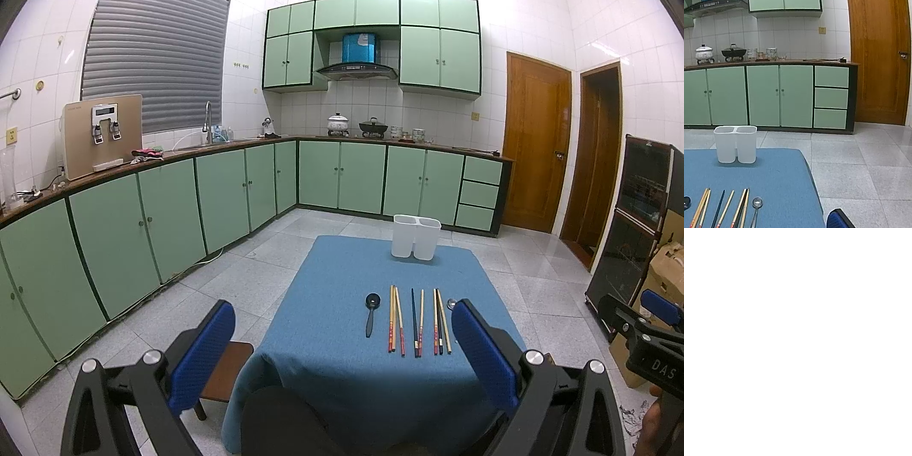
closer: the white two-part holder at <736, 144> or the silver spoon at <755, 215>: silver spoon
sensor-to-blue cloth at <773, 165> distance (m): 0.78
Euclidean the white two-part holder at <736, 144>–the blue cloth at <773, 165> (m): 0.15
pixel <760, 32> depth (from camera) (m): 2.76
camera-to-pixel <800, 89> distance (m): 2.41
distance from camera to pixel <684, 48> (m): 2.82
